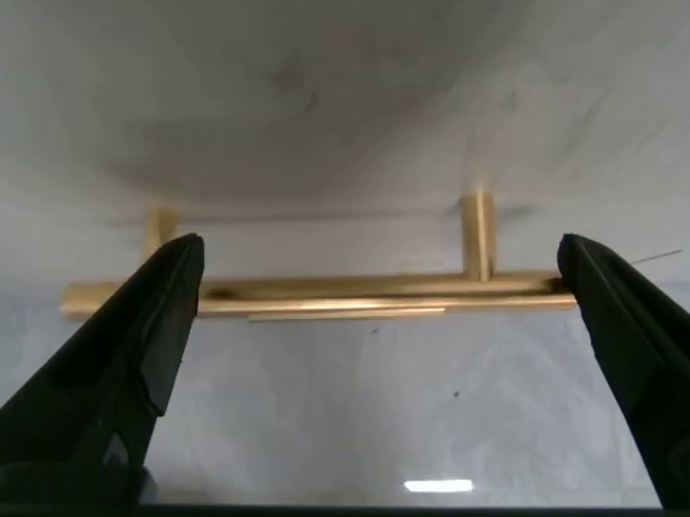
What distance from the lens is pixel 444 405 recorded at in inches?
20.72

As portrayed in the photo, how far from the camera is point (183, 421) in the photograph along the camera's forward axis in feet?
1.777

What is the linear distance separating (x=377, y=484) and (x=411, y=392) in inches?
4.23

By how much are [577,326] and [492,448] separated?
0.547ft

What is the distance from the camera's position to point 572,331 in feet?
1.725

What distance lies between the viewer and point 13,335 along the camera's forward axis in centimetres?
56.5

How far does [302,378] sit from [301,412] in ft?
0.127

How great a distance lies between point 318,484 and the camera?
52.3 centimetres

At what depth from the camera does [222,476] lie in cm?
53.0

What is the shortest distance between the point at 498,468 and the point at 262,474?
262mm

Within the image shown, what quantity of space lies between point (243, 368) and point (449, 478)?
0.861 ft

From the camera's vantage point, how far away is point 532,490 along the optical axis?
0.506m

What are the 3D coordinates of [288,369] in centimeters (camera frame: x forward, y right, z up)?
(54.4, -6.6, -12.9)

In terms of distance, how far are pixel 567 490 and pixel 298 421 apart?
0.994 feet

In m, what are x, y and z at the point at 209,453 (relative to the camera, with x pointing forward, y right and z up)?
(0.535, -0.155, -0.223)

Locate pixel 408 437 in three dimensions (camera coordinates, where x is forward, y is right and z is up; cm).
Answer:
(52.4, 7.1, -20.1)

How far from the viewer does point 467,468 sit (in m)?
0.514

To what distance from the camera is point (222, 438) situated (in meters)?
0.537
